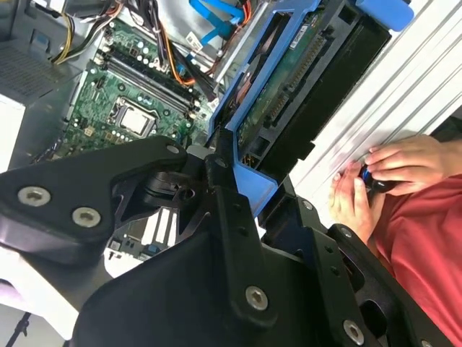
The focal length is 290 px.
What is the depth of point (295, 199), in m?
0.134
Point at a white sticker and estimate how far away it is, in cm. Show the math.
Pixel: (191, 39)
Opposite edges: (188, 33), (199, 50)
Apparent size = √((199 − 188)² + (50 − 33)²) = 20 px
Physical size ≈ 2.7 cm
Distance = focal length × physical size / apparent size = 290 × 2.7 / 20 = 39.1 cm
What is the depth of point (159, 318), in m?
0.060
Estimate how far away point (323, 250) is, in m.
0.094
